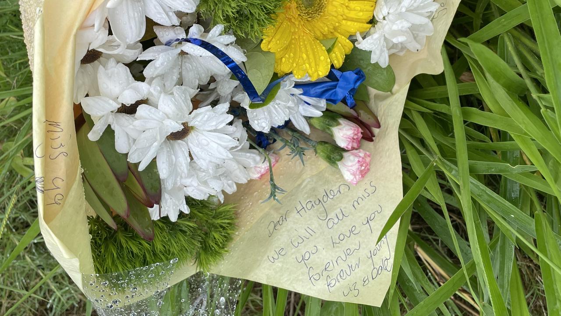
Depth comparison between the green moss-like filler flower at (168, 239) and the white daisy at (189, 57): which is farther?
green moss-like filler flower
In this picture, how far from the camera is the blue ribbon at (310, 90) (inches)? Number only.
15.2
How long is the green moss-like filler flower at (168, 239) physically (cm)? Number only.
10.5
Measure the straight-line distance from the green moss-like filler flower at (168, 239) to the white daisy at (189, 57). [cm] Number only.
13.5
